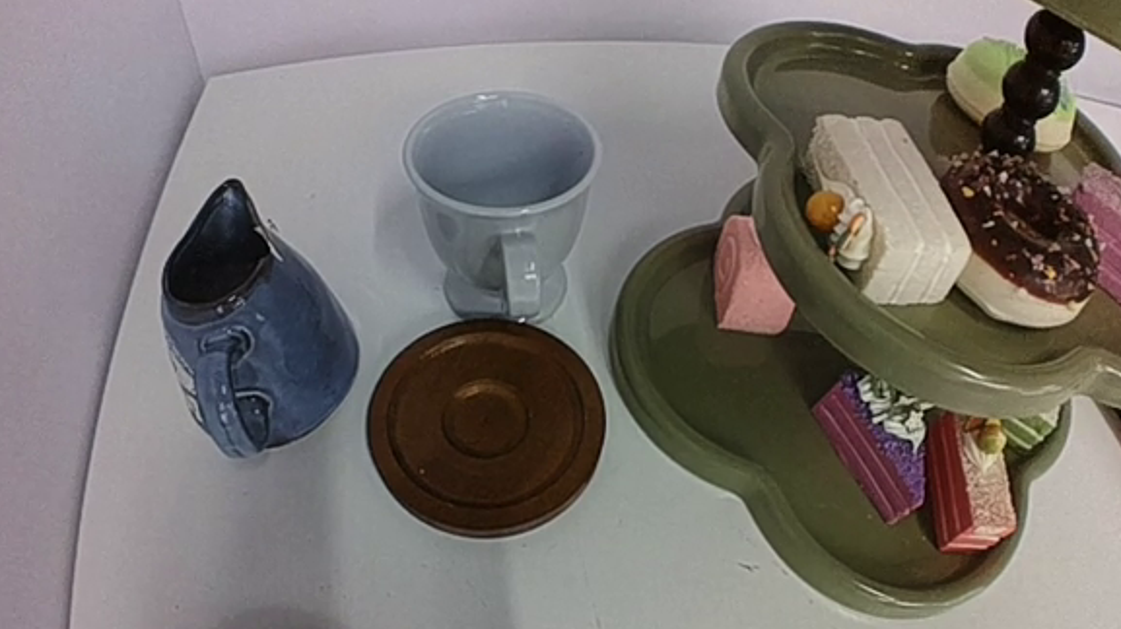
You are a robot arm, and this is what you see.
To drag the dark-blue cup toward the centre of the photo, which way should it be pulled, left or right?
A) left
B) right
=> B
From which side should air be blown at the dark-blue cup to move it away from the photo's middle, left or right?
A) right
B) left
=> A
